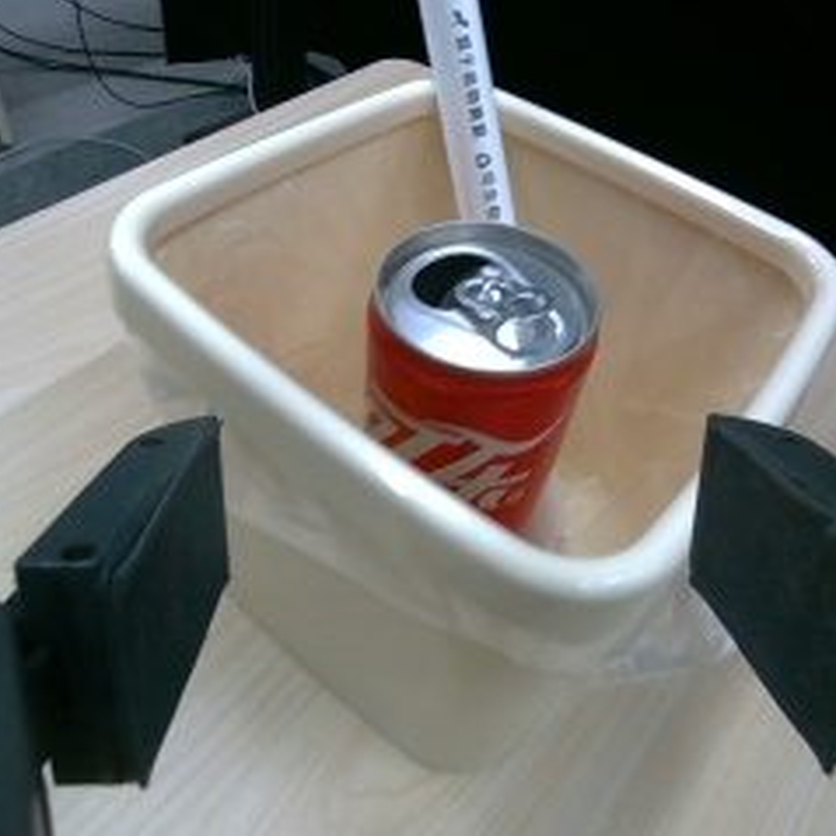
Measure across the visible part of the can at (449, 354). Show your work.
True size ≈ 5.2 cm
Edge pixels: (367, 325), (575, 399)
Apparent size = √((575 − 367)² + (399 − 325)²) = 221 px
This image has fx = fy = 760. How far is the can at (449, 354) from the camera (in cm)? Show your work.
Distance = focal length × true size / apparent size = 760 × 5.2 / 221 = 17.9 cm
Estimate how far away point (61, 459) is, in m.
0.32
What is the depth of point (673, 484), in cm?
29.1
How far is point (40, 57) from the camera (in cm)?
191.1
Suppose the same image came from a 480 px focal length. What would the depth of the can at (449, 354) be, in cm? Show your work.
Distance = focal length × true size / apparent size = 480 × 5.2 / 221 = 11.3 cm
